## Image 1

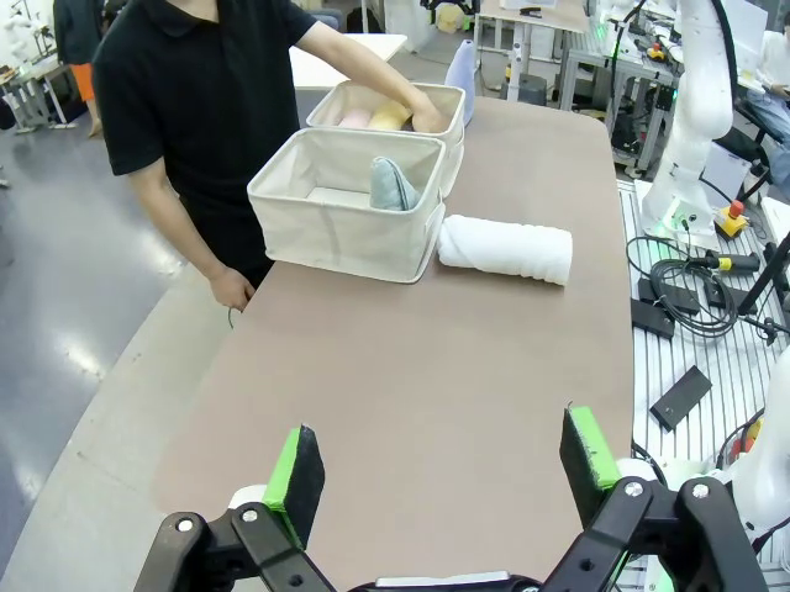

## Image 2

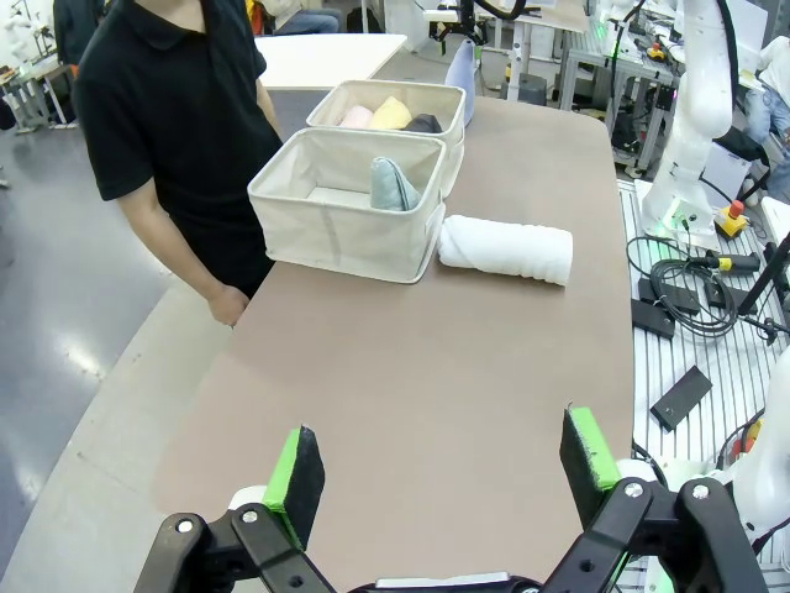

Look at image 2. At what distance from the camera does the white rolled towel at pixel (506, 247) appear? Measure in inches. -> ~25.9 inches
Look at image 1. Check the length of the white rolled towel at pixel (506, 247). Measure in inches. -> ~8.2 inches
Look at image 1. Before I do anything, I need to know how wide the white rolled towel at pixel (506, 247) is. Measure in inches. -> ~3.1 inches
